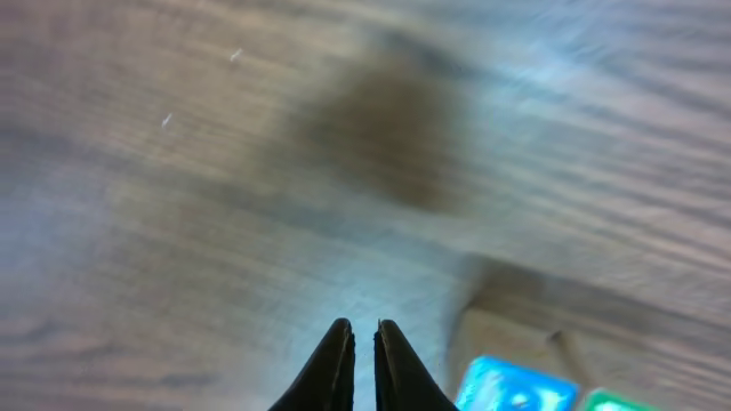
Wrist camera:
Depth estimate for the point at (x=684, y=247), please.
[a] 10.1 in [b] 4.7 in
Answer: b
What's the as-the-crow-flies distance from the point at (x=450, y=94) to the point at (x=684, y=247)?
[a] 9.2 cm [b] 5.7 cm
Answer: a
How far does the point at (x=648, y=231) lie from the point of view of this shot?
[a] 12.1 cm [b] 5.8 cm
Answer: a
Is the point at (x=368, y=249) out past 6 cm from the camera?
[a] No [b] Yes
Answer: b
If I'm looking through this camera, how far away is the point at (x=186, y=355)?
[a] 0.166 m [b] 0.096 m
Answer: a
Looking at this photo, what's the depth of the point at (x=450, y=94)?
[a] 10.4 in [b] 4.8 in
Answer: b
